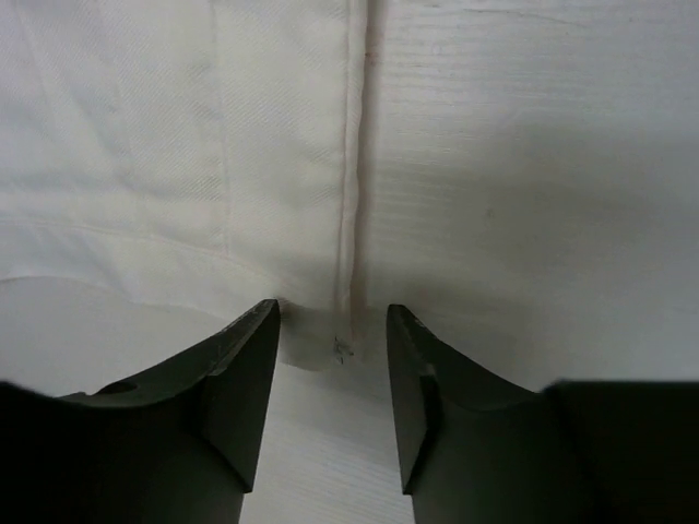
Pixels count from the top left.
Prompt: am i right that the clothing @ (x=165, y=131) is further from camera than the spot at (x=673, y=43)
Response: yep

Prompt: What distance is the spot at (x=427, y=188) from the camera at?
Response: 13.2 centimeters

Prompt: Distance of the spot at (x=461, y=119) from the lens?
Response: 12.1 centimeters

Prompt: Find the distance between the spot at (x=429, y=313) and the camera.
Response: 14.9 centimeters

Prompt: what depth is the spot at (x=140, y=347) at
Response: 20.9 centimeters

